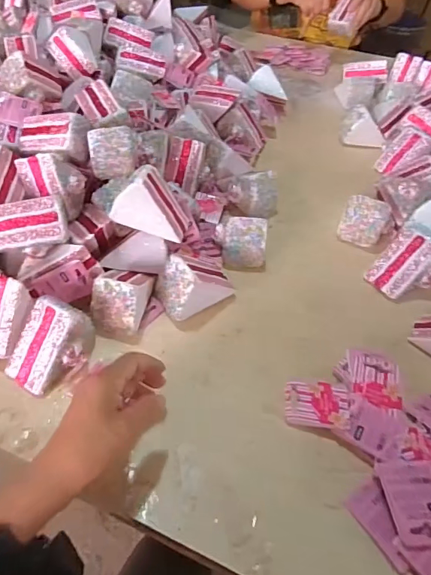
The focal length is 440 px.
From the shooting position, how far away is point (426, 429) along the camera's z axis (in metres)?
0.487

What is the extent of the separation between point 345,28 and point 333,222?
2.078ft

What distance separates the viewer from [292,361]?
1.734ft

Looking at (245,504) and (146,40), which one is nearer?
(245,504)

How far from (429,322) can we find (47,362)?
1.442 feet

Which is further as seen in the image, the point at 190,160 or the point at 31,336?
the point at 190,160

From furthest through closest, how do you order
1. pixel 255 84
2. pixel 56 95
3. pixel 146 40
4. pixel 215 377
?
pixel 255 84
pixel 146 40
pixel 56 95
pixel 215 377

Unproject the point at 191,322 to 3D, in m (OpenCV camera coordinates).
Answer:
(-0.031, 0.036, 0.525)

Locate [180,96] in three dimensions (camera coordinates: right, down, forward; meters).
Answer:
(-0.064, -0.352, 0.751)

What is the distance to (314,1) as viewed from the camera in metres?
1.028

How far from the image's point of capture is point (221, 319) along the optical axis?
0.542 meters

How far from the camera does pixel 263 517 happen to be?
42.3 centimetres

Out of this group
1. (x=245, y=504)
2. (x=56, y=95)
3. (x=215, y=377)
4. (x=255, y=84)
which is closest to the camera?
(x=245, y=504)

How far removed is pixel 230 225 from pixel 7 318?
29.0cm

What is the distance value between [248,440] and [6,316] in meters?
0.266

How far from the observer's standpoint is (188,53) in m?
0.751

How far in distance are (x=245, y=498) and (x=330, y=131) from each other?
0.678 metres

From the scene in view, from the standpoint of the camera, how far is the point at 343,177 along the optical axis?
0.773m

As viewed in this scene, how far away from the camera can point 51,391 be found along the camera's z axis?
43.9 cm

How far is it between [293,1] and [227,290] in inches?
36.17

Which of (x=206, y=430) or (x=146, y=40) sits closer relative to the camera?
(x=206, y=430)

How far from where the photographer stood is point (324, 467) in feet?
1.489

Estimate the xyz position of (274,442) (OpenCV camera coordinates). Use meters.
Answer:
(0.051, 0.141, 0.461)
